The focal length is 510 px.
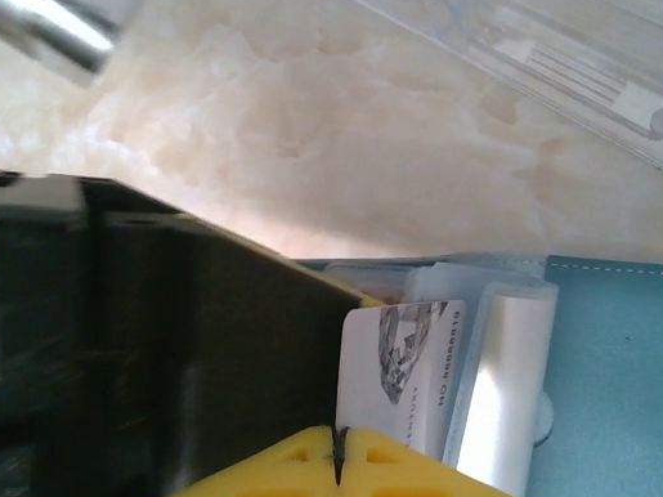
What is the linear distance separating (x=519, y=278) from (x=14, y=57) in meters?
0.326

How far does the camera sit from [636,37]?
157mm

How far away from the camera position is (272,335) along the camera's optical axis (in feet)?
0.292

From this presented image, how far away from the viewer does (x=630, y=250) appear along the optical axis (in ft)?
0.510

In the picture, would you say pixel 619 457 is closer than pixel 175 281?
No

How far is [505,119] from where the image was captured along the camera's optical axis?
17.5cm

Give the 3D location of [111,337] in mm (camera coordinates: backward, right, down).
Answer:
(-80, -35, 14)

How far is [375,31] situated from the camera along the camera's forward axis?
20.0 cm

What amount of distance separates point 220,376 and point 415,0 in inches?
6.51

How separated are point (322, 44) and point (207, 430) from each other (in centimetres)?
17.2

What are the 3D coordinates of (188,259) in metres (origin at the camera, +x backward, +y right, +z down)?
(-0.081, -0.023, 0.002)

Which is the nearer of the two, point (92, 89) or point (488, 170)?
point (488, 170)

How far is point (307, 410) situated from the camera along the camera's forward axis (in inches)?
3.75

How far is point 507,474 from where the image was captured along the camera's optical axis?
149mm

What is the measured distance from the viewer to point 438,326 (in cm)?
12.9

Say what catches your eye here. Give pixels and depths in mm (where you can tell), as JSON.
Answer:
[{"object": "clear tray", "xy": [595, 41]}, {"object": "white card", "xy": [404, 361], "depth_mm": 114}]

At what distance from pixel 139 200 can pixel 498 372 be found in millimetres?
107

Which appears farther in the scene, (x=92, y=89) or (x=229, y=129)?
(x=92, y=89)
